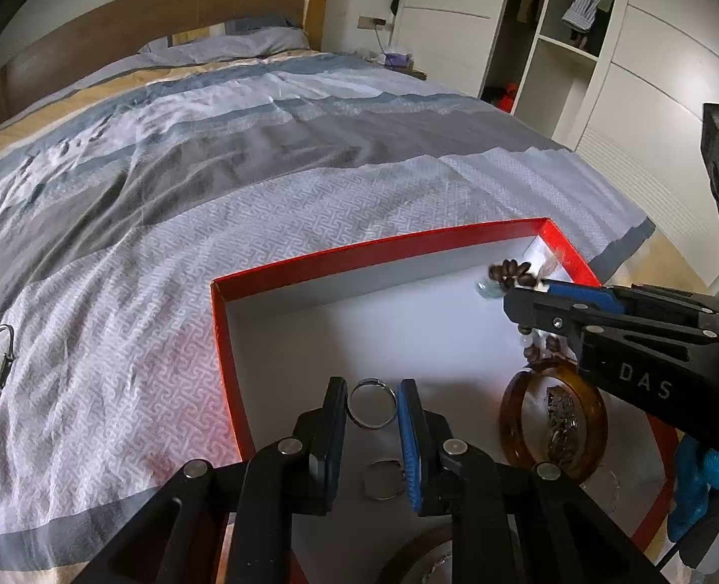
Measured from the camera, pixel <563, 153> is 39.3 cm away.
Measured from the camera, pixel <620, 235> is 25.1 cm away.
Measured from the camera, pixel <195, 82> is 60.1 cm away.
Measured from the camera, pixel <400, 70> is 135.4 cm away.
Measured from the camera, pixel <281, 391> is 13.0 cm away.
Measured from the camera, pixel <374, 526> is 9.8 cm away.
